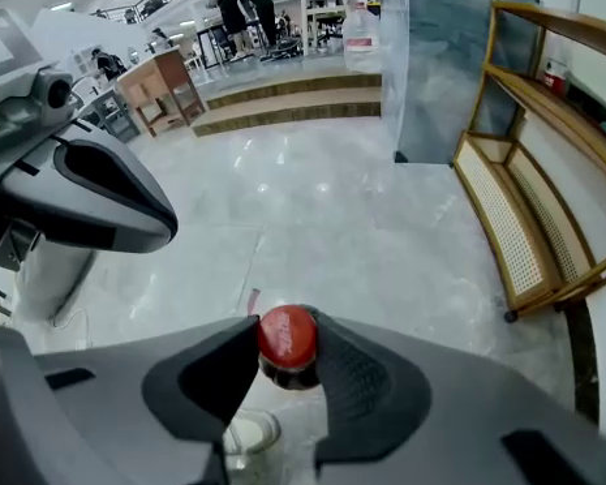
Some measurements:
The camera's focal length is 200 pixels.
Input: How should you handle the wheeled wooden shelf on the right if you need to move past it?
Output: Steer clear of it or nudge it only gently, since it is on casters and could roll if bumped.
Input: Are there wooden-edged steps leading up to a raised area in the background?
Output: Yes, there are steps with wooden edges leading up to a raised floor area.
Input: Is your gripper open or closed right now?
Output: Your gripper is closed around an object, with its fingers pressed against both sides.
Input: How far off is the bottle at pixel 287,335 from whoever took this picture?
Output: That's 0.095 m.
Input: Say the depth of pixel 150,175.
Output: I'd estimate 0.119 m.
